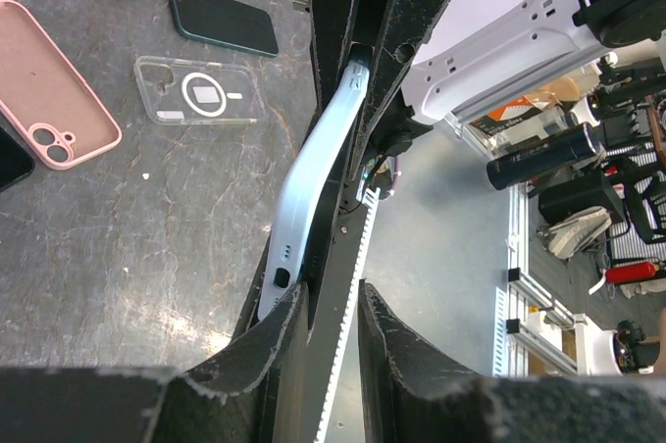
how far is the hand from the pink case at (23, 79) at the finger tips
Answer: 39.0 cm.
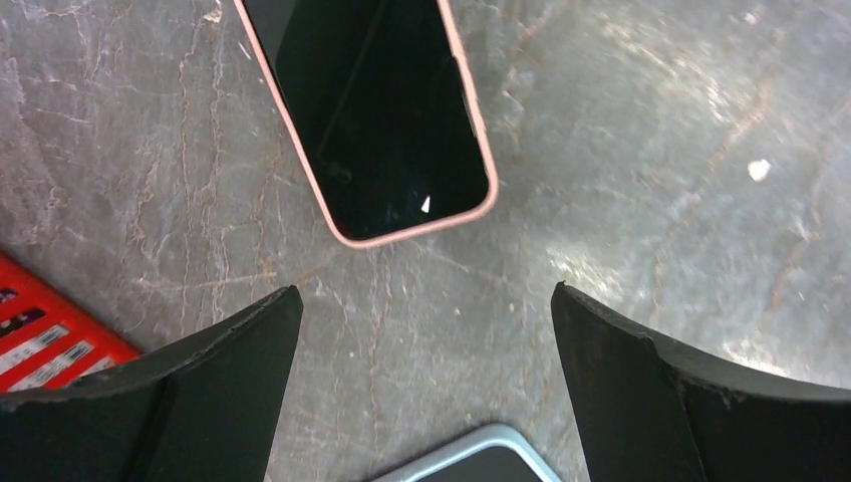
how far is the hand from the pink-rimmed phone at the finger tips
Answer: 7.7 cm.
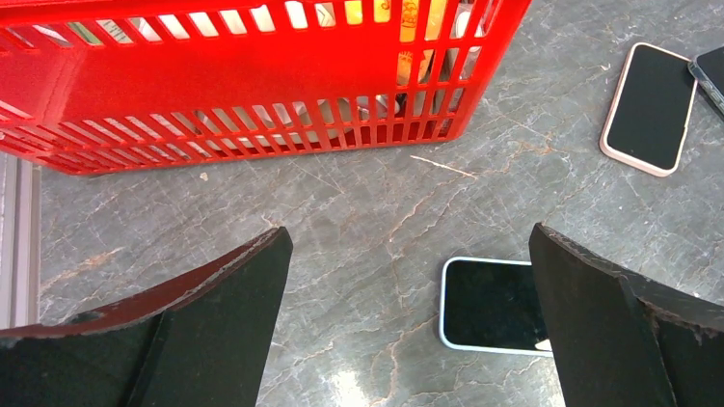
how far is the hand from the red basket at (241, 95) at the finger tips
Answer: 20.2 cm.
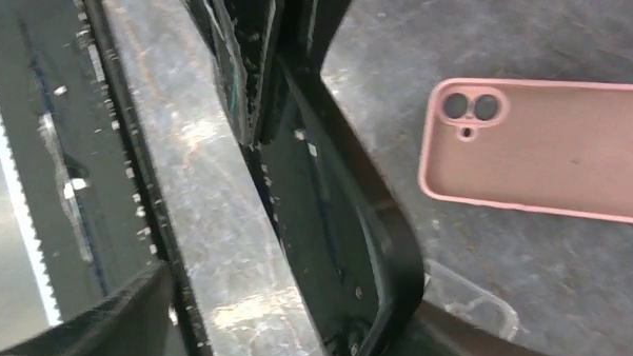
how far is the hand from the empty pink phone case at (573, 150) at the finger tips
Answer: 22.5 cm.
